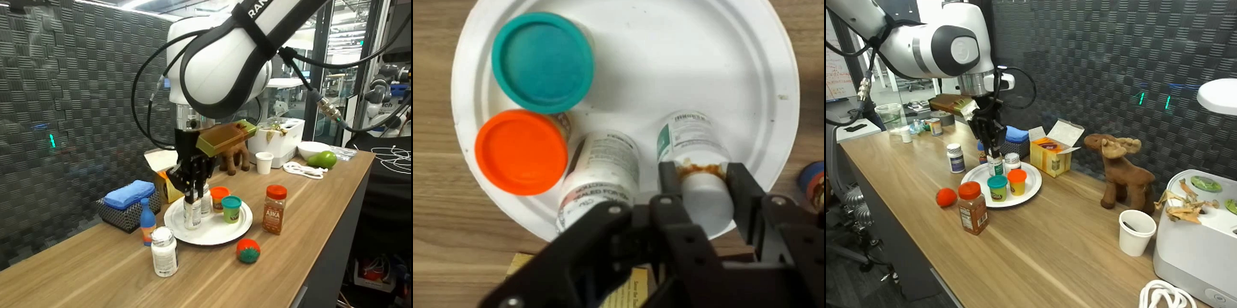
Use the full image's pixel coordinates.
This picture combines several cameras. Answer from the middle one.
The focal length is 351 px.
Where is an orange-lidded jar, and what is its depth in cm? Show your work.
Position in the image: (522, 153)
Opposite edges: (476, 141), (566, 164)
Span in the image = sqrt((566 - 476)^2 + (164 - 141)^2) = 93 px
Physical span: about 5.1 cm
Depth = focal length * physical span / span in the image = 351 * 5.1 / 93 = 19.2 cm
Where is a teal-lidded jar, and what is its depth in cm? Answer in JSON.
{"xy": [542, 62], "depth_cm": 17.7}
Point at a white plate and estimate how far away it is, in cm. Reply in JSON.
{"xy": [665, 59], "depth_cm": 22.4}
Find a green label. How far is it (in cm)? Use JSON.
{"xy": [689, 131], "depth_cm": 20.4}
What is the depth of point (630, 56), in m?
0.23
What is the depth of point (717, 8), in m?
0.20
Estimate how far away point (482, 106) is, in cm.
22.8
